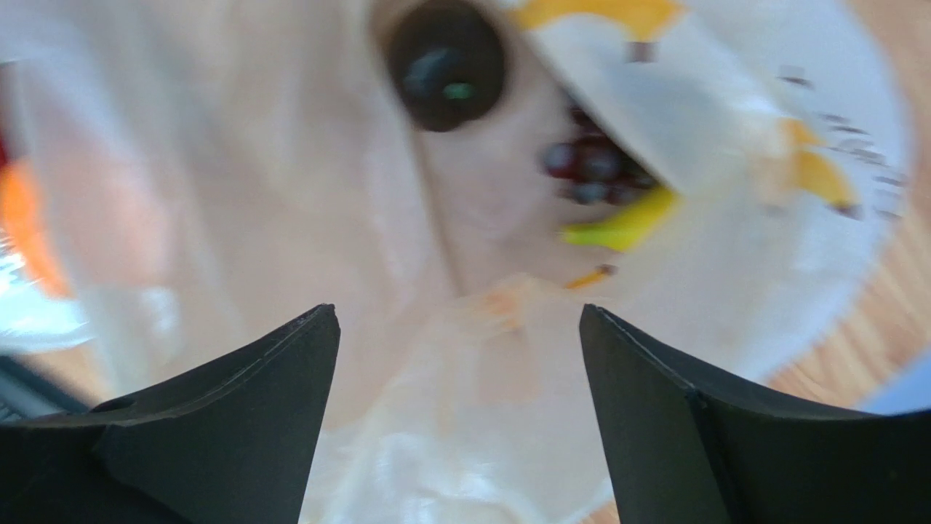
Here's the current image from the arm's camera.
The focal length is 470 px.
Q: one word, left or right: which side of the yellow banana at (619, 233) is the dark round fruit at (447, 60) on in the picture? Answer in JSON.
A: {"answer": "left"}
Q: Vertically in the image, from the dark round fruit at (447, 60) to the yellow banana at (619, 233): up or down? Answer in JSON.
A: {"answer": "down"}
